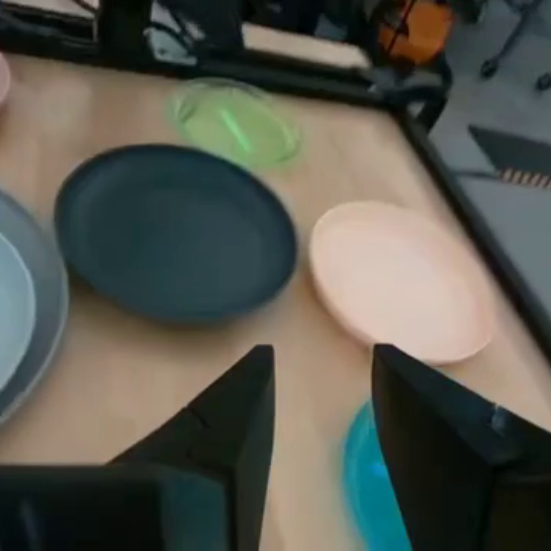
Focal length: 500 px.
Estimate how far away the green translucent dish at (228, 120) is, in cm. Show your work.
True span ≈ 15.1 cm
Edge pixels: (175, 96), (299, 147)
Span in the image = √((299 - 175)² + (147 - 96)²) = 134 px
Depth = focal length · true span / span in the image = 500 · 15.1 / 134 = 56.3 cm
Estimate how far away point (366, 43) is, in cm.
289.5
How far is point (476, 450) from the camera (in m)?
0.062
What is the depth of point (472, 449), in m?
0.063
